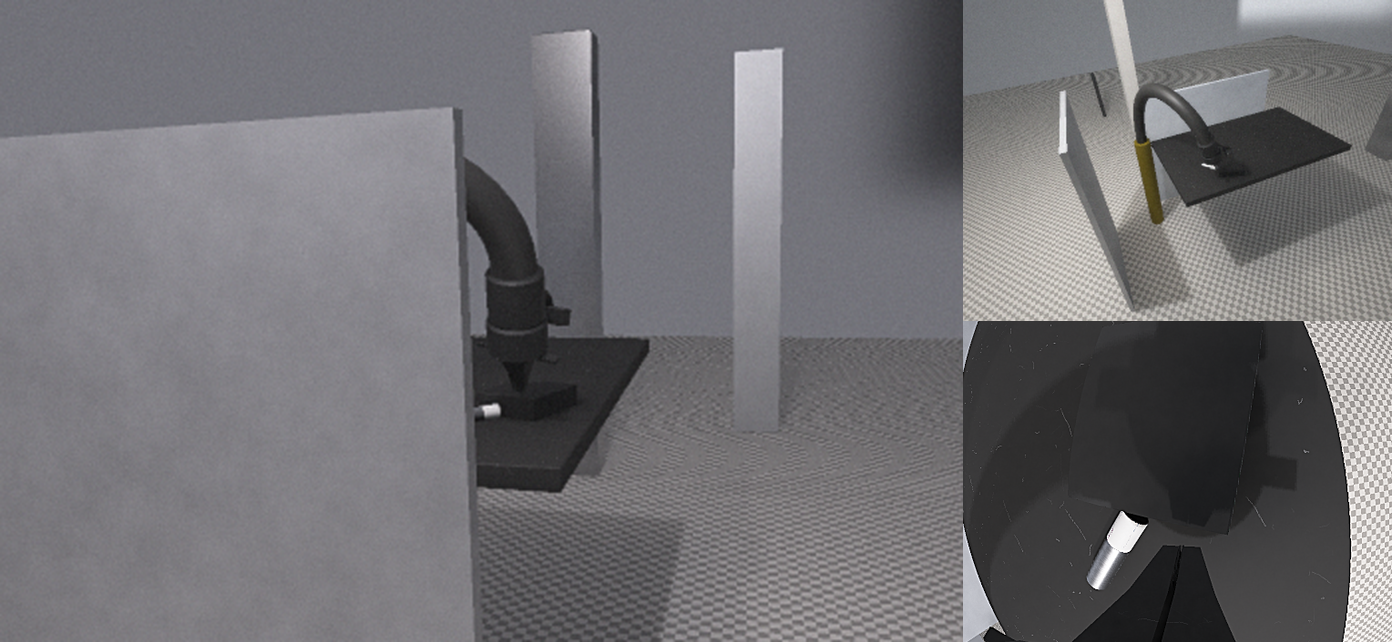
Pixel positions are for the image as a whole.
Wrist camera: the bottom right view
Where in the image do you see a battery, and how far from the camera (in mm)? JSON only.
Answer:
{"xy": [1115, 548], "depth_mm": 128}

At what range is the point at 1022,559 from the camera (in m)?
0.19

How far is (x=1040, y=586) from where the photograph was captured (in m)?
0.18

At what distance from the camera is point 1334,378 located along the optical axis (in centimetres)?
59.4

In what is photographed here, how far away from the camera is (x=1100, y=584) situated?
136 mm

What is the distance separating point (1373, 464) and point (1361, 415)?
0.620ft

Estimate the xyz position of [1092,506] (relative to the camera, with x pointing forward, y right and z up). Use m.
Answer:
(0.152, -0.063, -0.018)

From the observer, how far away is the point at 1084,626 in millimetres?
171

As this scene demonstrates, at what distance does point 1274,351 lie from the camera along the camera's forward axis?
0.360 ft

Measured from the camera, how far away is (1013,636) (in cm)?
24.2

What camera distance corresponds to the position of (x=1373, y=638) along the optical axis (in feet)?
1.80

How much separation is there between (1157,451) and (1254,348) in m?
0.07

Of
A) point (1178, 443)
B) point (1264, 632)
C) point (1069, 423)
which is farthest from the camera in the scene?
point (1069, 423)

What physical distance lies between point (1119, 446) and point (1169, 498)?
3.7 centimetres

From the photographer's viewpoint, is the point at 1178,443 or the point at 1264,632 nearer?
the point at 1178,443

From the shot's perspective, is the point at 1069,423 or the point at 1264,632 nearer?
the point at 1264,632

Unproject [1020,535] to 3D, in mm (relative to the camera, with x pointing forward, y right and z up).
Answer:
(187, -167, -52)

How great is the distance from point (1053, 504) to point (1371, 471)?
89.7 cm
